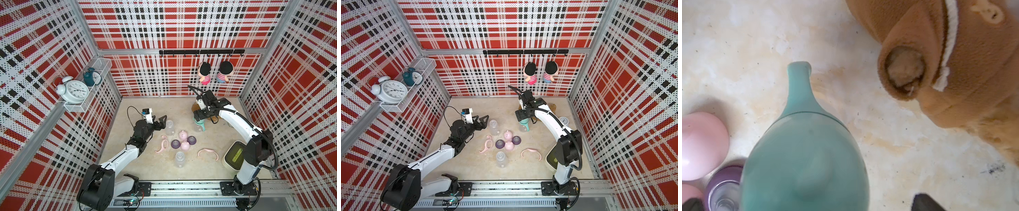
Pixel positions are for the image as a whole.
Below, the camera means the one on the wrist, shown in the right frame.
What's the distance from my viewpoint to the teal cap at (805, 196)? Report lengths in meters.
Maybe 0.095 m.
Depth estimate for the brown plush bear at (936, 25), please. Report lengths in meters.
0.192 m from the camera.
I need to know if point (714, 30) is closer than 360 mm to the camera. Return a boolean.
True
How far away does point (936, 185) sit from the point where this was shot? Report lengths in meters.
Approximately 0.310 m.
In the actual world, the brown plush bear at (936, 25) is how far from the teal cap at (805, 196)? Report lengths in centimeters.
~15.8 cm
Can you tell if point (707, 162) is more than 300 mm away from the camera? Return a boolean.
False
